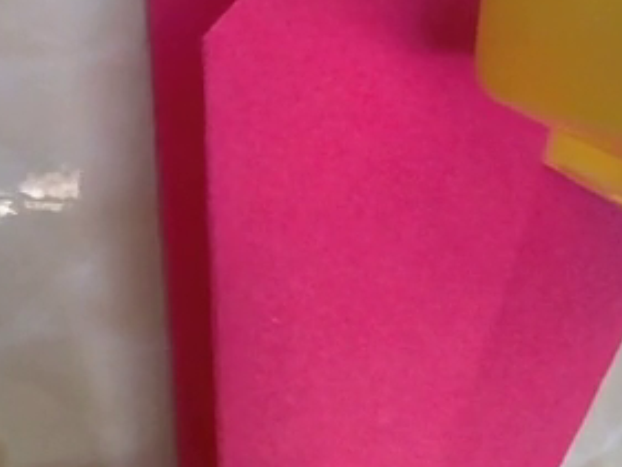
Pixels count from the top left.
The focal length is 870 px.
Q1. distance camera the spot at x=158, y=40
Answer in inches. Roughly is fine. Reply in plain English.
A1. Maybe 4 inches.

Q2. What's the depth to the spot at x=251, y=45? Answer in inches. Roughly is fine. Reply in plain English.
A2. Around 4 inches.

Q3. What depth does the camera see the spot at x=158, y=156 at? Answer in inches. Roughly is fine. Reply in plain English.
A3. 4 inches.

